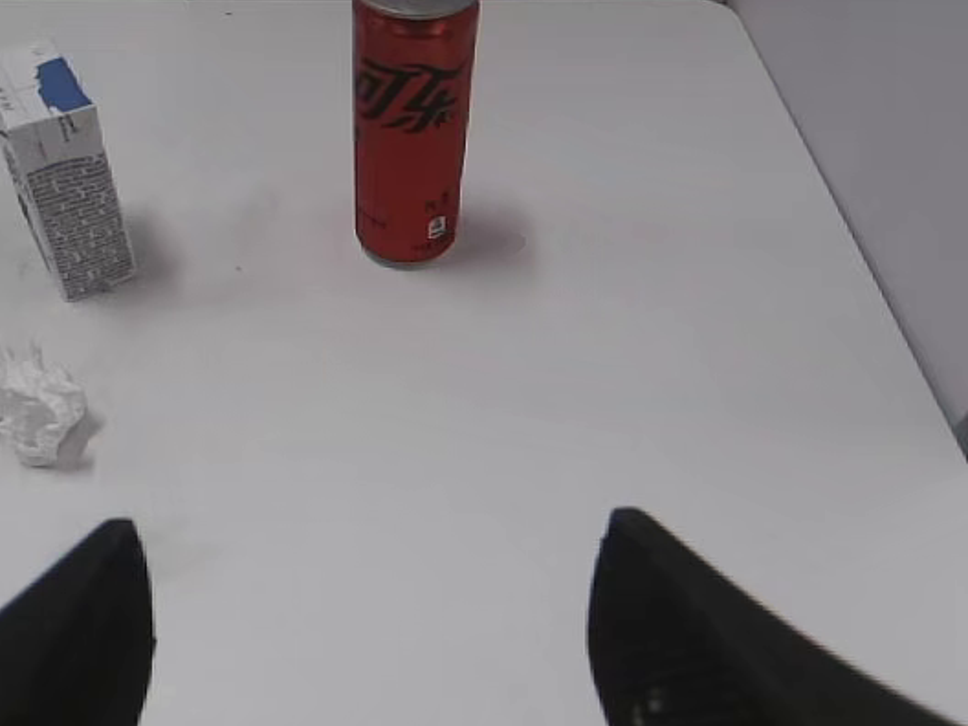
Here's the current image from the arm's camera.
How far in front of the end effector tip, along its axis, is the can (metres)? Roughly 0.325 m ahead of the tips.
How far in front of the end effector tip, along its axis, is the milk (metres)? Roughly 0.315 m ahead of the tips.
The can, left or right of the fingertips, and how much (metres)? Just about 0.024 m right.
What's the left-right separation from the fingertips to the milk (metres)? Roughly 0.136 m left for the milk.
